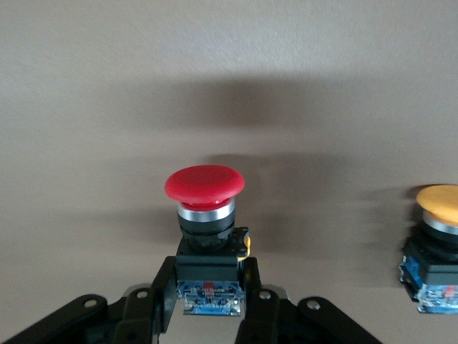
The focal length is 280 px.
To crop this photo so the yellow-capped button near (438, 200) stays in but the red-capped button near (202, 186) is cut off, which side should I trim from, right or left?
left
Suppose the image is mirrored across its horizontal midline. Is the yellow-capped button near (438, 200) then right or left of centre?
right
